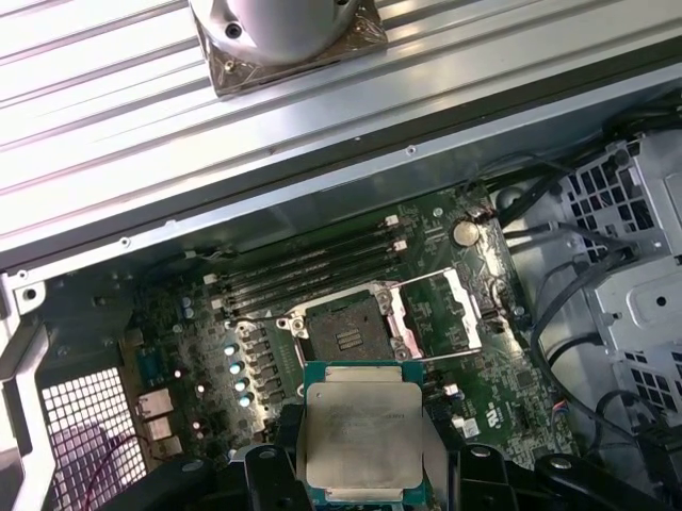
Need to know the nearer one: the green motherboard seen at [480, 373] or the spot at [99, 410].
The spot at [99, 410]
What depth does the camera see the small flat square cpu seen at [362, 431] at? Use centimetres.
15.6 centimetres
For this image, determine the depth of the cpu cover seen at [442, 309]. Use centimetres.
33.5 centimetres
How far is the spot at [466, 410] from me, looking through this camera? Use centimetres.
32.9 centimetres
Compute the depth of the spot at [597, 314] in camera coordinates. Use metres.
0.260 metres
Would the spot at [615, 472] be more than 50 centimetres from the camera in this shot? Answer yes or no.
No
